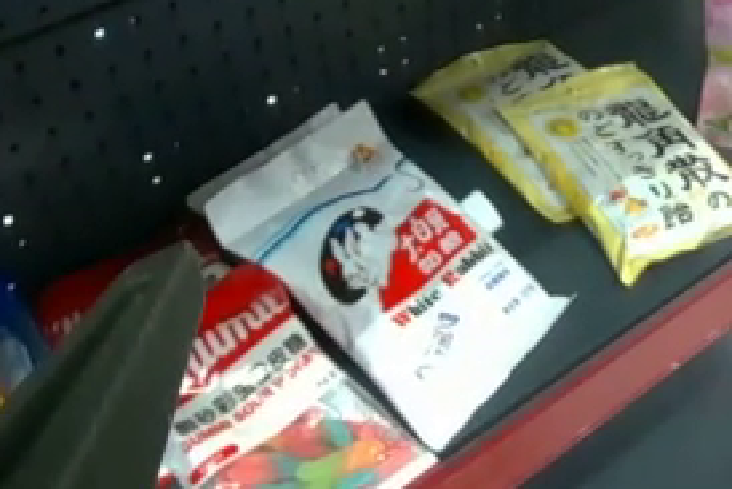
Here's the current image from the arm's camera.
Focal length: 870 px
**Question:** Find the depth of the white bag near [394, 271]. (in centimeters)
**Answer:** 54.1 centimetres.

